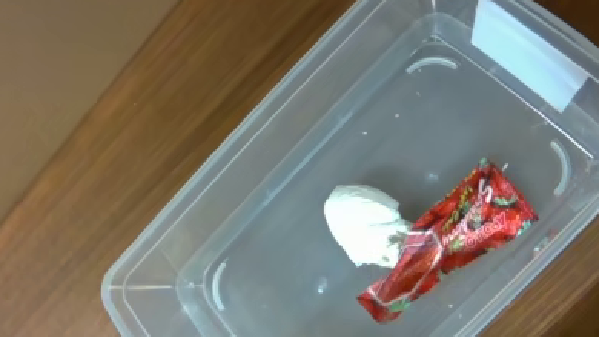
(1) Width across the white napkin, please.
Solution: Approx. 6.1 centimetres
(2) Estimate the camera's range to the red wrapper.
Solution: Approx. 35.8 centimetres
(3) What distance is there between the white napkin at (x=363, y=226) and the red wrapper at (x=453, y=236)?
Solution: Approx. 6.6 centimetres
